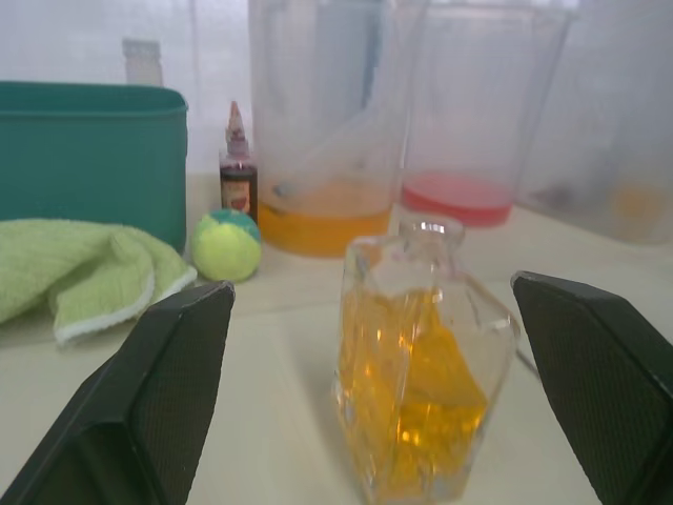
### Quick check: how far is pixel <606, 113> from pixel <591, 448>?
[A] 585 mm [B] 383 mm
A

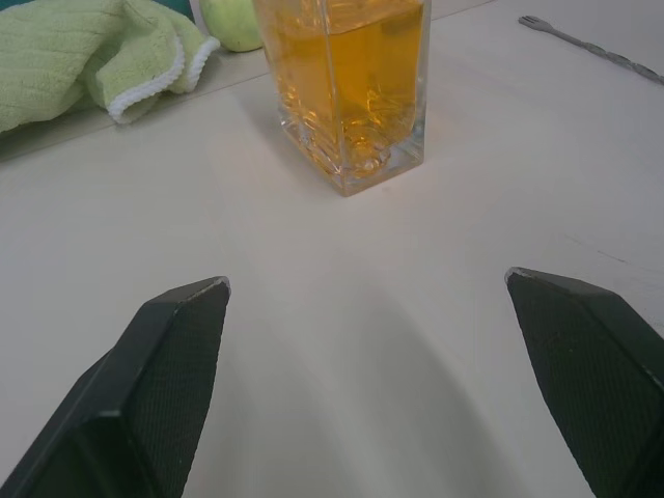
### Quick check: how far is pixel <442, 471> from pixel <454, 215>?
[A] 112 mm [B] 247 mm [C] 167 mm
A

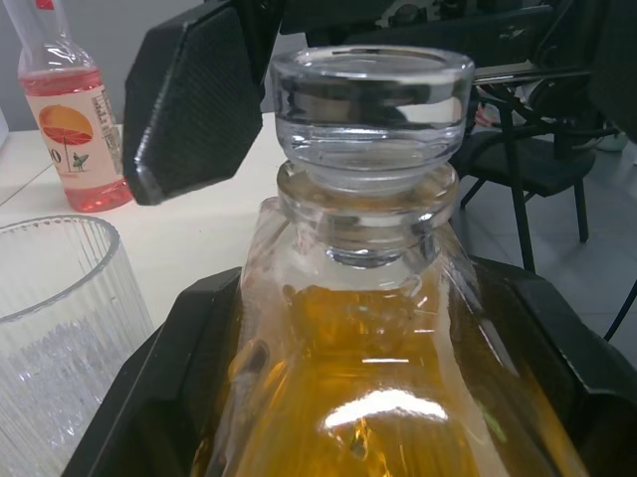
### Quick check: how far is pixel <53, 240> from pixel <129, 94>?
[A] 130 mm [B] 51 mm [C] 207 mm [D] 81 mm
A

